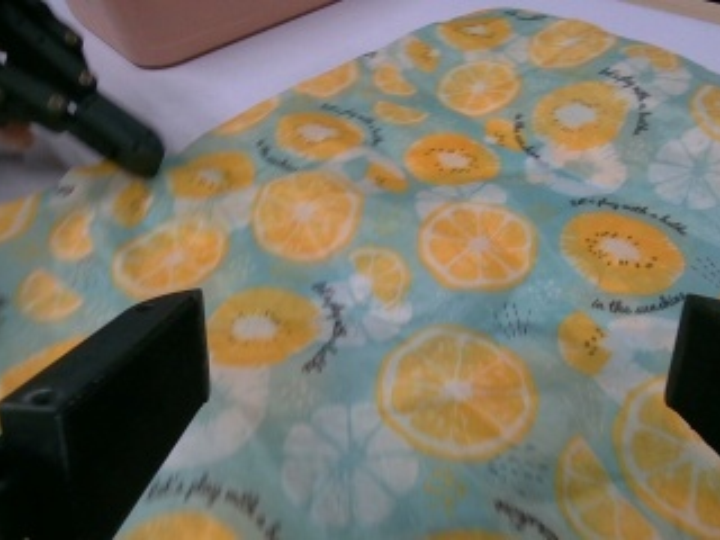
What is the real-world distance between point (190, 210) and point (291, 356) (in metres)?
0.102

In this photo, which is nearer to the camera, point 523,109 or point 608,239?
point 608,239

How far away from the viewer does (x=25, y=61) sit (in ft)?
0.791

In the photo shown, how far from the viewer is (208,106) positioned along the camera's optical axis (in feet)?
1.047

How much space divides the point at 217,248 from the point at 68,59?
123mm

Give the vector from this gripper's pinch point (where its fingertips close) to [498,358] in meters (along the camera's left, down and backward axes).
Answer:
(-0.034, 0.025, -0.059)

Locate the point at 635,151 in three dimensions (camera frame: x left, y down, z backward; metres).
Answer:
(-0.137, -0.059, -0.234)

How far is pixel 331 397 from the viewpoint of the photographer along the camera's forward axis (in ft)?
0.538

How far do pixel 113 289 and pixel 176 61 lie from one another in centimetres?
22.4

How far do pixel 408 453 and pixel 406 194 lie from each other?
0.124 metres

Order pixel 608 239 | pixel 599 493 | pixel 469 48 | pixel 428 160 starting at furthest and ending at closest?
pixel 469 48, pixel 428 160, pixel 608 239, pixel 599 493

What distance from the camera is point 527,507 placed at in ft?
0.448

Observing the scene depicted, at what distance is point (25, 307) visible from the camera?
0.216 meters

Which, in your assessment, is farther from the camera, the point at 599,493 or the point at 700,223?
the point at 700,223

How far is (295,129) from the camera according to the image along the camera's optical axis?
0.901 ft

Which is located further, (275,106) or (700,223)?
(275,106)

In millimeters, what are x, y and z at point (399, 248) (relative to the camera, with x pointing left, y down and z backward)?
(-17, -9, -210)

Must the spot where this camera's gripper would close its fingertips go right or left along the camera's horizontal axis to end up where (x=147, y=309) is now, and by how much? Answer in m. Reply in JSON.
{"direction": "left", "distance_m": 0.052}

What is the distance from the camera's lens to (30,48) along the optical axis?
0.237 metres

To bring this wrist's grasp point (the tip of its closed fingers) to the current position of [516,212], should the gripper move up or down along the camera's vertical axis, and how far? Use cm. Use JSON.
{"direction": "up", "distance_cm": 3.3}

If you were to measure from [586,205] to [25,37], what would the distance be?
271 mm

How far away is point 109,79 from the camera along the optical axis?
1.184 ft

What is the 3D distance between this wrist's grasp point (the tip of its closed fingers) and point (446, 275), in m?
0.090

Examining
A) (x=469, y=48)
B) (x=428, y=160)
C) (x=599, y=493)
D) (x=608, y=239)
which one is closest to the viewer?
(x=599, y=493)

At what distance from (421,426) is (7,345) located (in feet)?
0.556

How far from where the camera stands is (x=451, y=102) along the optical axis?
0.931ft

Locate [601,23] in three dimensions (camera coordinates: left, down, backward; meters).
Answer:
(-0.170, -0.173, -0.331)
